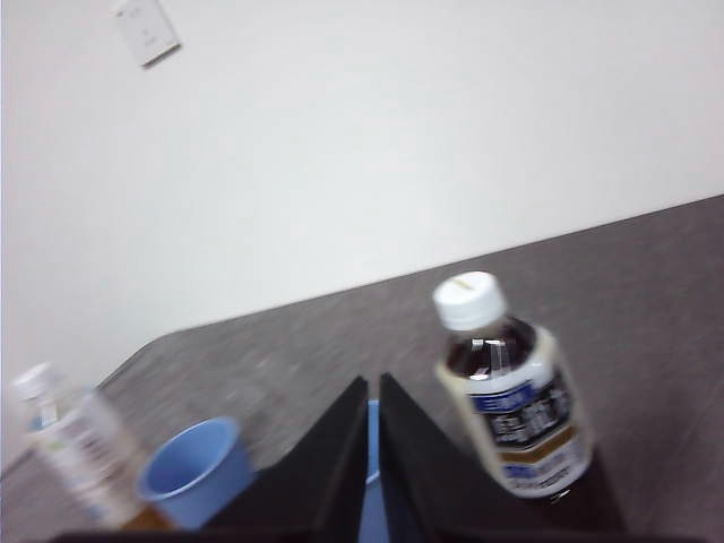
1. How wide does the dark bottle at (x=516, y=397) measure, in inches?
2.2 inches.
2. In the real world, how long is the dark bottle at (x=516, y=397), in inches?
4.9 inches.
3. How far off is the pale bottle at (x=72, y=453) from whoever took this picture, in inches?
16.8 inches.
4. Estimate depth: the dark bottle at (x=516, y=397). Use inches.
9.4 inches.
